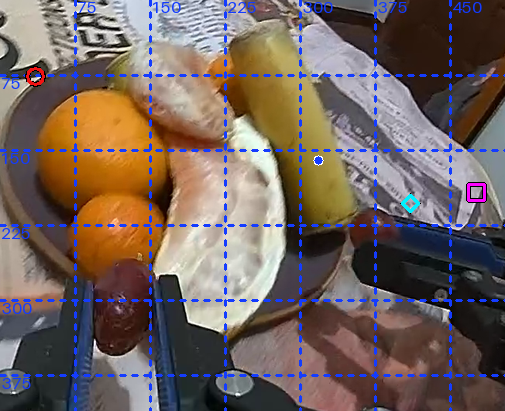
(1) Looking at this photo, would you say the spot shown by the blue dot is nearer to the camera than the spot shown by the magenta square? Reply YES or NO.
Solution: YES
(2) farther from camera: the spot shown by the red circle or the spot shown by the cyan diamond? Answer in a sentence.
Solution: That's the spot shown by the cyan diamond.
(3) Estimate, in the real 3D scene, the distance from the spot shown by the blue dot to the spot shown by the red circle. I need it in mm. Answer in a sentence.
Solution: It comes to 183 mm.
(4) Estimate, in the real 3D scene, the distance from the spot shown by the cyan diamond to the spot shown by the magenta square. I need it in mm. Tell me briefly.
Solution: Approximately 140 mm.
